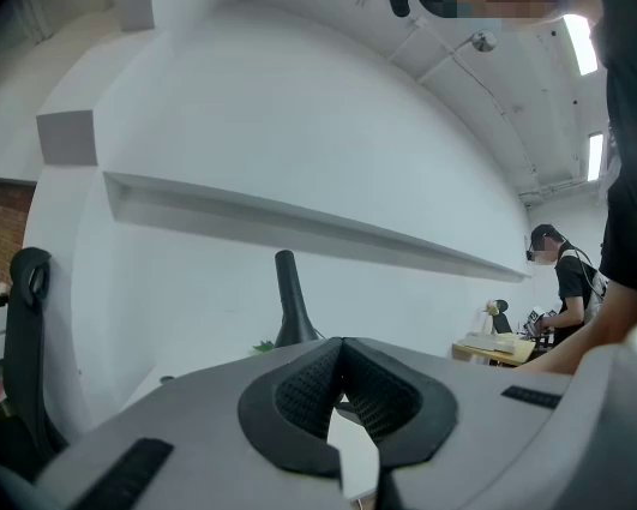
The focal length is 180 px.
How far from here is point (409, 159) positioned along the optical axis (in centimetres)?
93.3

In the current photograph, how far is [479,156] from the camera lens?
4.766ft

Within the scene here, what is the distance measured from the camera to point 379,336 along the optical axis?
93.2 cm

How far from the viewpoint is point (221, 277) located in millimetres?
687

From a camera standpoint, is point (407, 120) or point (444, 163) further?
point (444, 163)

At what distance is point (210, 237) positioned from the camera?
68.1 cm

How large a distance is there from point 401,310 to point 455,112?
2.150 m

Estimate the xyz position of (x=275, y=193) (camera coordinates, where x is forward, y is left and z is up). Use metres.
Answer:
(0.634, 0.159, 0.220)

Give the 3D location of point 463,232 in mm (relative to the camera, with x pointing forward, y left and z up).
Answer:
(1109, -1095, 169)

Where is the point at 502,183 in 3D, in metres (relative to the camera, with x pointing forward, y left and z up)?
(1.756, -2.674, 1.064)

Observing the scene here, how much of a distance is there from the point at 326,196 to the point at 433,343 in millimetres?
1282

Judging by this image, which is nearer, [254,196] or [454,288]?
[254,196]

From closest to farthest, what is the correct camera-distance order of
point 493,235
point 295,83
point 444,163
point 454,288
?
point 295,83 < point 444,163 < point 454,288 < point 493,235

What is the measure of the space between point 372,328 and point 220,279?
780mm

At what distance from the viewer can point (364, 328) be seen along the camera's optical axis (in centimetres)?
89.9

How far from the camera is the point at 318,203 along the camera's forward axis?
694 millimetres

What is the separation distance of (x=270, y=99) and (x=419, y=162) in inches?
36.52

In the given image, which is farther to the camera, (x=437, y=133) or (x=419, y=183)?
(x=437, y=133)

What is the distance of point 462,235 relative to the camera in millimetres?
1094

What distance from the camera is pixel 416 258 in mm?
1084

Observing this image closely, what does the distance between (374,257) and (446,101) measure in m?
1.894

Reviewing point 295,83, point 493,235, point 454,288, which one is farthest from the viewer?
point 493,235

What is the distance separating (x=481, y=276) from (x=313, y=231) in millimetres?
1902
